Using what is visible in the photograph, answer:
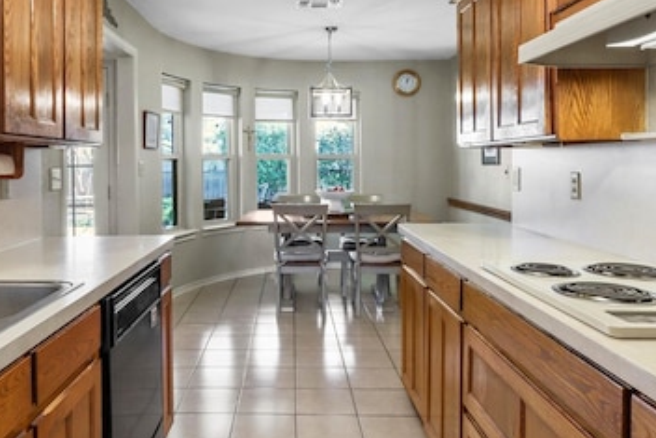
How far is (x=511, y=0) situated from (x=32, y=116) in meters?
1.97

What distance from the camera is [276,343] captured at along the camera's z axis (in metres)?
3.95

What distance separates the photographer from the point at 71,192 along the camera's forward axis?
12.4 ft

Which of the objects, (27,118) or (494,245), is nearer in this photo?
(27,118)

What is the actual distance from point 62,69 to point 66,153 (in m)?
1.42

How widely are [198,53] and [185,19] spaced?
993mm

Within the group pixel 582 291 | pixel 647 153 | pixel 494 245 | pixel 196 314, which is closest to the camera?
pixel 582 291

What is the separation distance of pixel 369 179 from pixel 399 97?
3.40ft

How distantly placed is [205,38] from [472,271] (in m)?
4.05

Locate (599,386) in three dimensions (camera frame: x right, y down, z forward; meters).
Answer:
(0.53, 0.32, 1.21)

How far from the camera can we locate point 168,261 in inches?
95.5

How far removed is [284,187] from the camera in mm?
6511

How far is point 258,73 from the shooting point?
242 inches

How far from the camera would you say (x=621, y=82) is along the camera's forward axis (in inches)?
81.6

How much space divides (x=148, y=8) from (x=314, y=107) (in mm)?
1830

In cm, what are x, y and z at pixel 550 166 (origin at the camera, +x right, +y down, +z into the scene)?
(104, -26, 274)

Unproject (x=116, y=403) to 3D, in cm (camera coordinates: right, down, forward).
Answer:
(-68, 58, 178)

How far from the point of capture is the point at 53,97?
1.98 meters

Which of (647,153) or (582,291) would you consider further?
(647,153)

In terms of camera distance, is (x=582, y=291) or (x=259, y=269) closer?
(x=582, y=291)

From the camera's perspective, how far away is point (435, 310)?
2437mm

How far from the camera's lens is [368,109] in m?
6.58

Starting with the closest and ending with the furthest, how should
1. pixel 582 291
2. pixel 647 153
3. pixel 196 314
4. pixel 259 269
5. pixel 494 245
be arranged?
pixel 582 291 < pixel 647 153 < pixel 494 245 < pixel 196 314 < pixel 259 269
